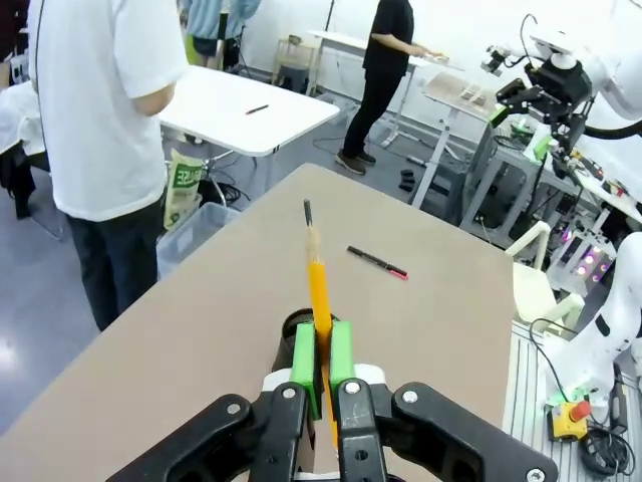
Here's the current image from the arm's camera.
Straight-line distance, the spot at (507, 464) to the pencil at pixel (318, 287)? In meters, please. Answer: About 0.094 m.
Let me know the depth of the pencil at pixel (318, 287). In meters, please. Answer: I'd say 0.141 m.
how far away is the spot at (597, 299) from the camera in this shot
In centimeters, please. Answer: Estimated at 247.3 cm.
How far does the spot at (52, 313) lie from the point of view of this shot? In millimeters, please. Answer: About 1395 mm from the camera.
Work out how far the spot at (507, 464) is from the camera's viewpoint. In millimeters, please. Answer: Estimated at 68 mm.
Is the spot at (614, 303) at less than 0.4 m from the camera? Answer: no
